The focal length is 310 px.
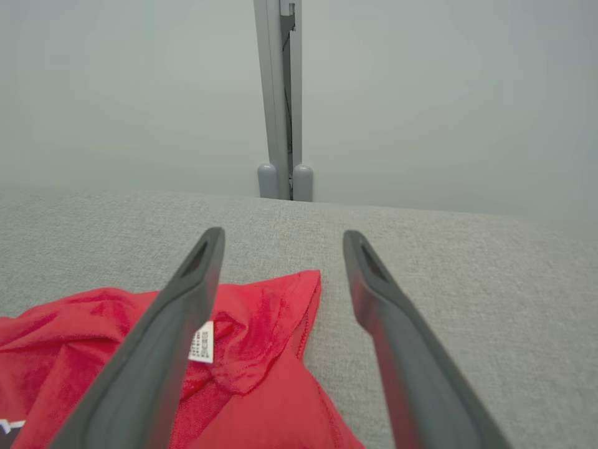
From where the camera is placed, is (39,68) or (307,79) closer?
(307,79)

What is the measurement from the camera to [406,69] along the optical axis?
44.0 centimetres

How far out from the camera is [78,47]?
1.586ft

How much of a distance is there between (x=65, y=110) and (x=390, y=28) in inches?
24.02

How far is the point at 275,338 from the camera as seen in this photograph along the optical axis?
172 millimetres

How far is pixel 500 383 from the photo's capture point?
6.92 inches

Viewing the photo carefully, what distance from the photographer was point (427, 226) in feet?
0.95

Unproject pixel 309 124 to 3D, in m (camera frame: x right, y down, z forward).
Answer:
(0.017, -0.173, 0.523)

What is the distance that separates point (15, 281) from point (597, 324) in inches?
16.97

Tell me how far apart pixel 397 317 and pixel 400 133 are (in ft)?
1.60

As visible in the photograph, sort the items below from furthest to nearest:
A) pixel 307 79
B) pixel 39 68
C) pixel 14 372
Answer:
1. pixel 39 68
2. pixel 307 79
3. pixel 14 372

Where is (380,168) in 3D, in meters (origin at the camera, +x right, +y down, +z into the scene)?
(0.148, -0.103, 0.556)

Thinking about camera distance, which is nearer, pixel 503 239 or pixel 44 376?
pixel 44 376

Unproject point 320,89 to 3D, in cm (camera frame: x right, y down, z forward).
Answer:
(3.3, -21.4, 47.8)

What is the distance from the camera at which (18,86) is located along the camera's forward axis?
0.55m

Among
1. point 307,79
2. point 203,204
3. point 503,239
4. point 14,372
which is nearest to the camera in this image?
point 14,372

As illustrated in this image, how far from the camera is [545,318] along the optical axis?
0.21 m

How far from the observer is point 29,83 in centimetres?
54.1

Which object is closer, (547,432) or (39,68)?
(547,432)

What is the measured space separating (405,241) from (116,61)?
54.5 cm

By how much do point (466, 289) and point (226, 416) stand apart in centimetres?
18.4

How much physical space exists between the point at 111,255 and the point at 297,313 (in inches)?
6.79

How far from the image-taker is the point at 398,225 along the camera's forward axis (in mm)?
290
